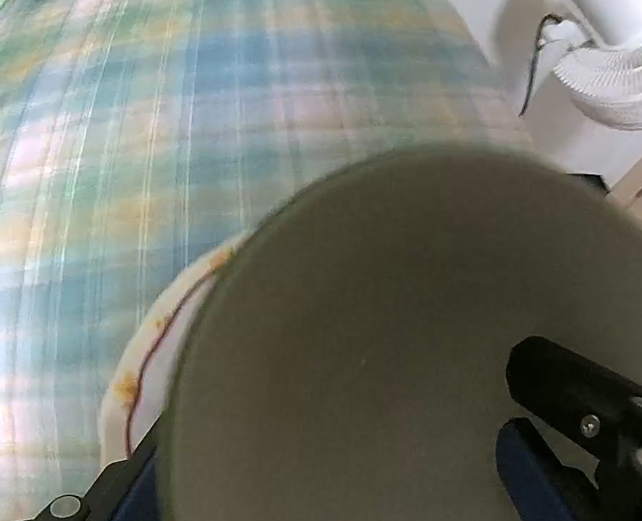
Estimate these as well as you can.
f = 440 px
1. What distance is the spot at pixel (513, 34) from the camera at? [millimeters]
656 mm
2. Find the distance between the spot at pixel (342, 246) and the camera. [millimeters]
83 mm
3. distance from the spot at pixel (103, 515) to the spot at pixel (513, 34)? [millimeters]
837 mm
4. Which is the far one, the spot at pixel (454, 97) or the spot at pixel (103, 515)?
The spot at pixel (454, 97)
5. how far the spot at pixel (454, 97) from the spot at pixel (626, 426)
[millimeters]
273 mm
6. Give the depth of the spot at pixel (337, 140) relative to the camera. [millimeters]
263 mm
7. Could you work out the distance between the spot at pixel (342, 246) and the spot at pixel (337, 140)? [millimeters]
193 mm
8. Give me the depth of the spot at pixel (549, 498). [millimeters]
69 mm
